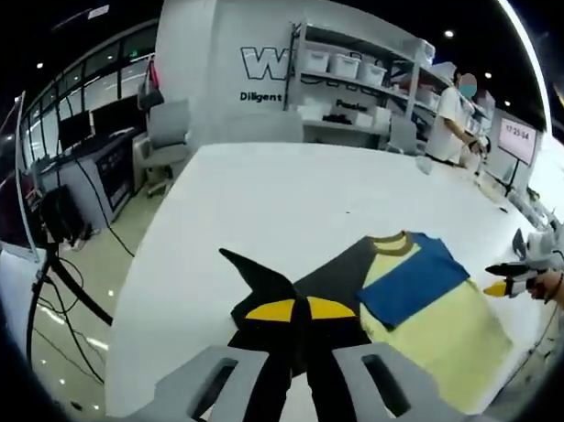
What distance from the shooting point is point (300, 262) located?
0.317 metres

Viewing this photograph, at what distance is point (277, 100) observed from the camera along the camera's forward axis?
6.681 feet

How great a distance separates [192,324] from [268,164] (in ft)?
1.705

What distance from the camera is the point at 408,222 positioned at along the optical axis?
1.343 ft

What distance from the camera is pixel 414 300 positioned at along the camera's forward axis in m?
0.235

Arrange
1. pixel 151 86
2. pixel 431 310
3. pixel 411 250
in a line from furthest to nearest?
pixel 151 86 > pixel 411 250 > pixel 431 310

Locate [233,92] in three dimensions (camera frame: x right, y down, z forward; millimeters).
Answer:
(-572, -1359, 1900)

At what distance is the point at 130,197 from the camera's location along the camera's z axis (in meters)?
1.573

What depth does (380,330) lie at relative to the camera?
0.207 metres

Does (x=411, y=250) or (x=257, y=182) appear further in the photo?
(x=257, y=182)

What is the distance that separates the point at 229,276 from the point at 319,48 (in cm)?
212.5

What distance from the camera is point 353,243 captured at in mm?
353

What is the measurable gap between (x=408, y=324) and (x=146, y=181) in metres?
2.495

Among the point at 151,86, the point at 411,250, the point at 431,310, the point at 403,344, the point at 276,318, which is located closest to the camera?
the point at 276,318

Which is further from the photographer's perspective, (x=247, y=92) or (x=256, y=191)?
(x=247, y=92)

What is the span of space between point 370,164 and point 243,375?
778 mm

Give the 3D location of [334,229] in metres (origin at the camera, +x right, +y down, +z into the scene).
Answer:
(0.106, 0.037, 0.386)

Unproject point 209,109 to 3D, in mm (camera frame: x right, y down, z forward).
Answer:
(-863, -1195, 1959)

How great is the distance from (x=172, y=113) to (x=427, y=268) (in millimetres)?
2298

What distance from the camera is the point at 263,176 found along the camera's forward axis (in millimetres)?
557

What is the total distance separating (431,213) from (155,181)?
8.138ft

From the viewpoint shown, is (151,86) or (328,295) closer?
(328,295)

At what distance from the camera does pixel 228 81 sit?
5.819ft
